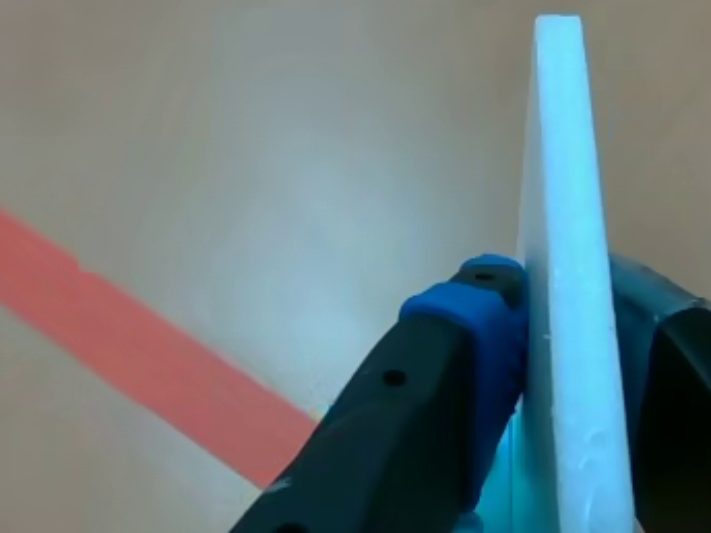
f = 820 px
| which farther the spot at x=79, y=343 vs the spot at x=366, y=453 | The spot at x=79, y=343 |
| range offset the spot at x=408, y=279 behind the spot at x=523, y=288 | 10.4 cm |
| estimated 3D distance, the spot at x=565, y=38 to the spot at x=127, y=58 | 20.1 cm |
| the spot at x=565, y=38 depth (from camera) | 11.6 cm |
| depth of the spot at x=554, y=428 | 8.2 cm |
| the spot at x=127, y=58 z distance from camera | 28.3 cm |
